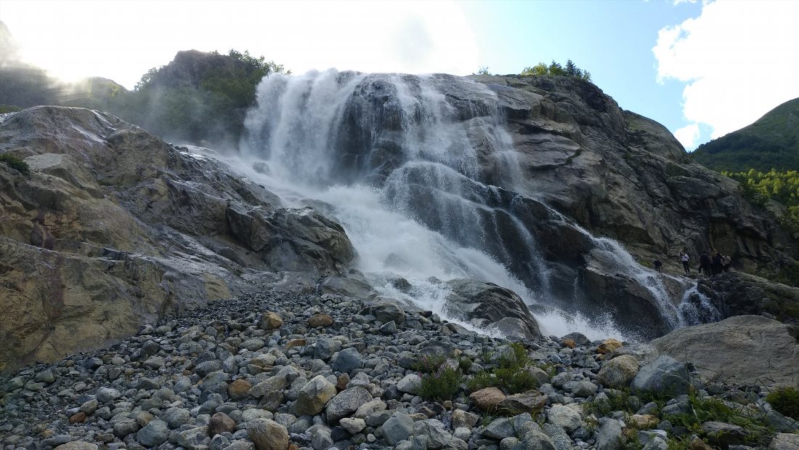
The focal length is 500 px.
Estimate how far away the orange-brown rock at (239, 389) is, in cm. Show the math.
Edges: (227, 387), (251, 387)
True size ≈ 33.0 cm
Size in the image = 251 - 227 = 24 px
Depth = focal length * true size / size in the image = 500 * 33.0 / 24 = 687.5 cm
